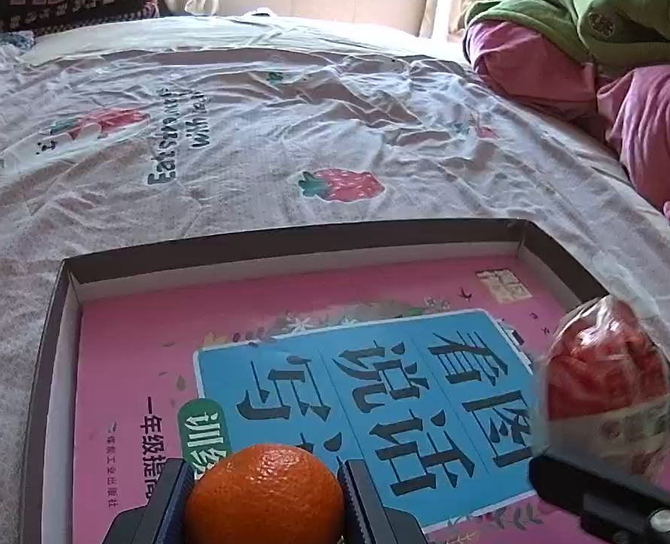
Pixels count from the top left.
### Say whether the spot at (211, 271) is located less than 20 cm from the camera that shot this.
1: No
2: Yes
1

### Length of the straight line joining the spot at (80, 387) and the spot at (435, 444)?
1: 63 cm
2: 16 cm
3: 32 cm
2

### Say how far the spot at (603, 193) is from the shallow box at (278, 244).
1: 40 cm
2: 22 cm
1

### Which one is closer up, the shallow box at (278, 244) or the spot at (603, 193)?
1: the shallow box at (278, 244)
2: the spot at (603, 193)
1

### How much farther off is the spot at (476, 325) than the spot at (435, 444)?
1: 4 cm
2: 7 cm
2

